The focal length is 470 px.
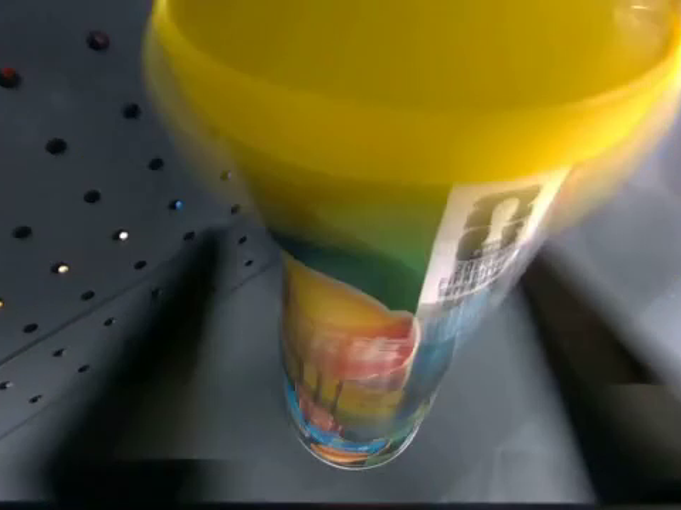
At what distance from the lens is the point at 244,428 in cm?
23.8

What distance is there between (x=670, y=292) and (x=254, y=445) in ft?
0.824

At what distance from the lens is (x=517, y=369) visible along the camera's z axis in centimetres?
24.8

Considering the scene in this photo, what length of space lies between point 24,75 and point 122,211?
67 millimetres

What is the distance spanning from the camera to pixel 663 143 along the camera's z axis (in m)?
0.343

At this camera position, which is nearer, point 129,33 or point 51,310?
point 129,33

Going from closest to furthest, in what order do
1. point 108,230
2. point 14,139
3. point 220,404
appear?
point 14,139 → point 108,230 → point 220,404

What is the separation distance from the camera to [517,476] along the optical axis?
21.8 centimetres

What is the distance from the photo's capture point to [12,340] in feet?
0.677

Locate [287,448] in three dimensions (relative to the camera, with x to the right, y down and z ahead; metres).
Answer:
(-0.027, 0.097, 0.232)

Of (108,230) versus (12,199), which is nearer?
(12,199)

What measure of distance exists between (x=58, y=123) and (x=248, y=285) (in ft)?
0.475

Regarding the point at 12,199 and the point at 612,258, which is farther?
the point at 612,258

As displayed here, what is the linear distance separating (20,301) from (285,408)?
0.133 meters

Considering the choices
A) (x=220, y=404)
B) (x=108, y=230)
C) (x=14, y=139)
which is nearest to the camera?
(x=14, y=139)

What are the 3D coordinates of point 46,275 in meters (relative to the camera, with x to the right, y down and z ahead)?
(-0.125, 0.009, 0.194)

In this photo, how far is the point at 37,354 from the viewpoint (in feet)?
0.727

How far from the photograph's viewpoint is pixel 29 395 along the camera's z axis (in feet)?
0.771

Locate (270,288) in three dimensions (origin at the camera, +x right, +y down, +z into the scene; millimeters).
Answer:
(-42, 20, 279)

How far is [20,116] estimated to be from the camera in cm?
14.9

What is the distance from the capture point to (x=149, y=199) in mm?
203

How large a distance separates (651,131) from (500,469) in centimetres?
28.2
